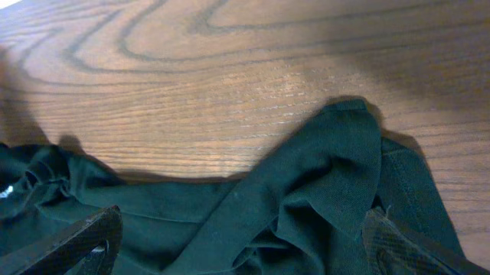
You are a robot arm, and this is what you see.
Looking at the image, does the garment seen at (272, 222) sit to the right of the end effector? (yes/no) Yes.
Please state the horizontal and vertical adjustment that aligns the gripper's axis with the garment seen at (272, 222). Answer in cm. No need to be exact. Shift 2 centimeters right and 8 centimeters down.
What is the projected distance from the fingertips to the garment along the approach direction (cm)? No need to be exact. Still 8 centimeters.
